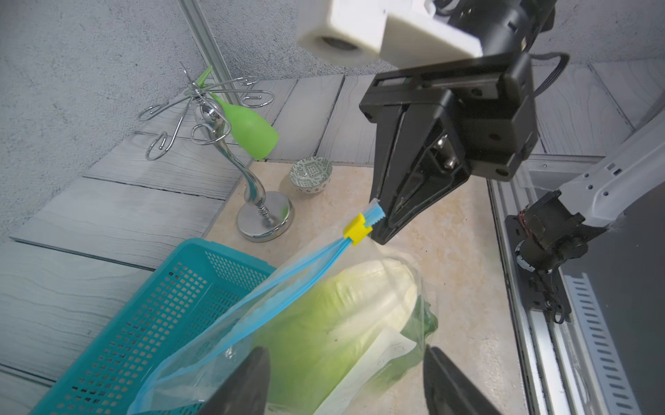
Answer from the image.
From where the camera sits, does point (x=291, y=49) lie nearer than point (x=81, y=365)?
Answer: no
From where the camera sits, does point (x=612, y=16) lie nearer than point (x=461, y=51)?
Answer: no
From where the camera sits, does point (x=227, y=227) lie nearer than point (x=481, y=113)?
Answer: no
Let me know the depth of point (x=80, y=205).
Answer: roughly 39.5 cm
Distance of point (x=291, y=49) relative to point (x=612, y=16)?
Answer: roughly 62.8 cm
